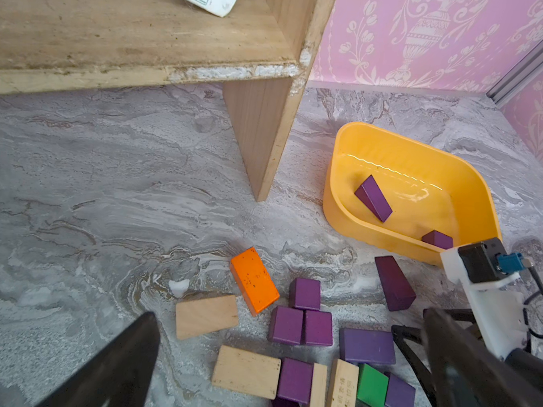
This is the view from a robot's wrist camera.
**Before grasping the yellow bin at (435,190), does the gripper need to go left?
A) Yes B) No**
B

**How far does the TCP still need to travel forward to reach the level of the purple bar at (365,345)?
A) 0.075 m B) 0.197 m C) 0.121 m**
C

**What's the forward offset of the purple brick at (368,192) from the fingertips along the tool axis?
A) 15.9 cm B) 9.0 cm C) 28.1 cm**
C

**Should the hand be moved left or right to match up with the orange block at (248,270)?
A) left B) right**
A

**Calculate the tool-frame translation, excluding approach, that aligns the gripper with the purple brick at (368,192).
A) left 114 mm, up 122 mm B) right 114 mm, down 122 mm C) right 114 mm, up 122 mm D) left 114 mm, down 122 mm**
B

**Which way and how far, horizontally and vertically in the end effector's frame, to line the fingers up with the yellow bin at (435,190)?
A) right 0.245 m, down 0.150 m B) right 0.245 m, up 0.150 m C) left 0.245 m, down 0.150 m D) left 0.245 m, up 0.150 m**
A

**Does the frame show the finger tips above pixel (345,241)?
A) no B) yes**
A

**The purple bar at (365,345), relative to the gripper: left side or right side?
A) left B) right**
B

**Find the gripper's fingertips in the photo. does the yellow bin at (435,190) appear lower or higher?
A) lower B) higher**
B

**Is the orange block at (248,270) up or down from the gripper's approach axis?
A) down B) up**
A

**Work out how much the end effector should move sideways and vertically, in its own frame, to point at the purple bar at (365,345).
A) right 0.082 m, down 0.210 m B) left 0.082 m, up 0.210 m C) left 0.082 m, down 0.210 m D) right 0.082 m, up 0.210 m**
A

